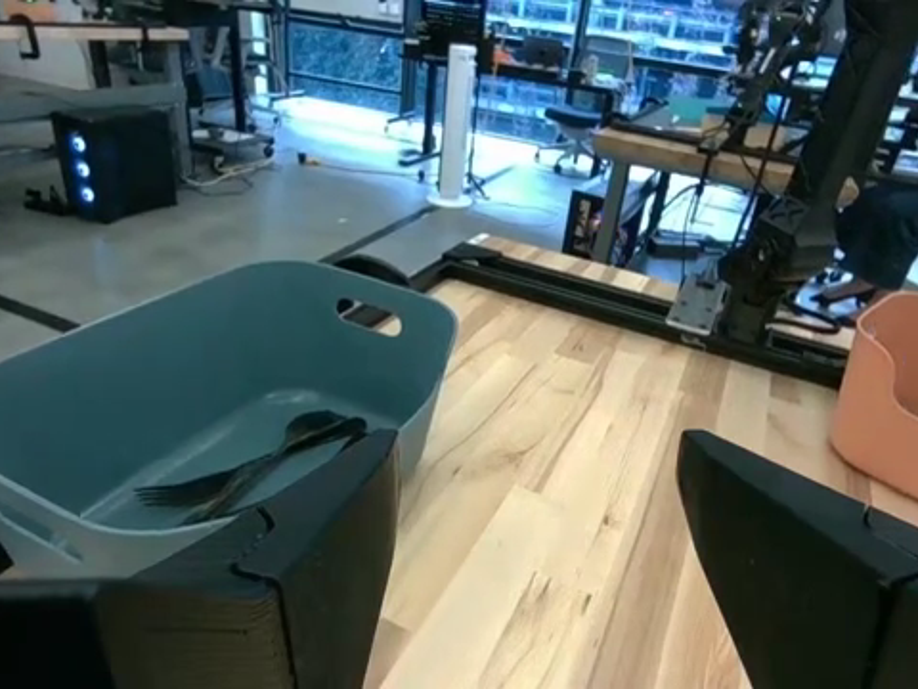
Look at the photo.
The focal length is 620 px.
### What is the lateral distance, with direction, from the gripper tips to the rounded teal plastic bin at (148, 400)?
Left: 9.3 in.

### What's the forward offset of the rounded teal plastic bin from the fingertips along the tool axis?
Approximately 11.0 in.

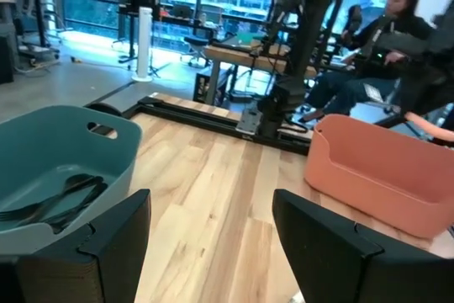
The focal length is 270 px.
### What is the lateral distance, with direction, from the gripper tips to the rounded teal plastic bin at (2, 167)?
Left: 11.1 in.

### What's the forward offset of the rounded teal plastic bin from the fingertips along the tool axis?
Approximately 10.5 in.

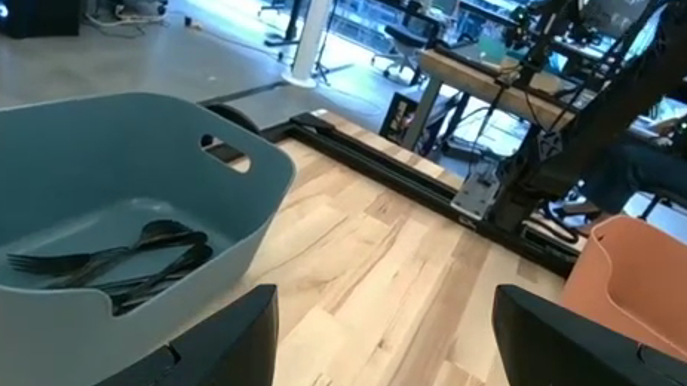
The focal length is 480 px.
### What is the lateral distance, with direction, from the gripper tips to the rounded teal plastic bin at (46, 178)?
Left: 10.1 in.

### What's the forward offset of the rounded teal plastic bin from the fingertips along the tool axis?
Approximately 11.3 in.

